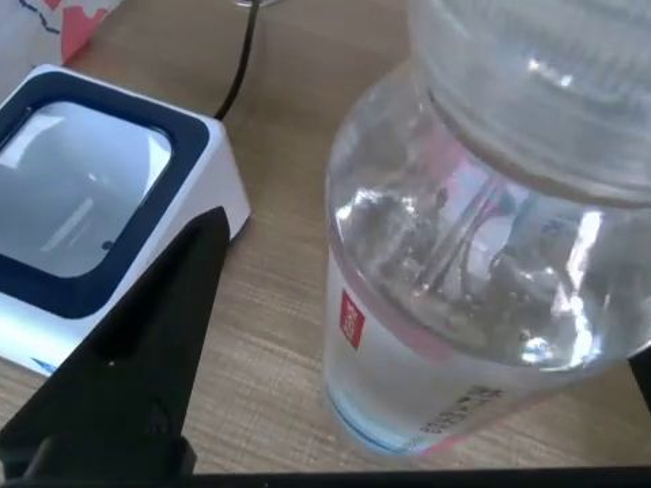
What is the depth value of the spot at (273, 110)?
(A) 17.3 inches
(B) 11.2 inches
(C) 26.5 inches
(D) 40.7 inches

B

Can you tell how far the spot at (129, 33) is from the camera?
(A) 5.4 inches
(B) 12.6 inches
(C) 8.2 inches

B

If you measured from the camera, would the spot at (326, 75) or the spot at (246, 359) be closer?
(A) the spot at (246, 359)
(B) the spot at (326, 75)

A

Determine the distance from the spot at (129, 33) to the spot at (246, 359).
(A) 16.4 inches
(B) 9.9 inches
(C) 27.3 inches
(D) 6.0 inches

B

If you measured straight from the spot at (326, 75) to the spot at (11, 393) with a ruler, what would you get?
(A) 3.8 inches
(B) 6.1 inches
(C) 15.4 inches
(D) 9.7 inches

D

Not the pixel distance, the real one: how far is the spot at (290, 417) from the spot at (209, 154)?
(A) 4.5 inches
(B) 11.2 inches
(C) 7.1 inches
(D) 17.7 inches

A

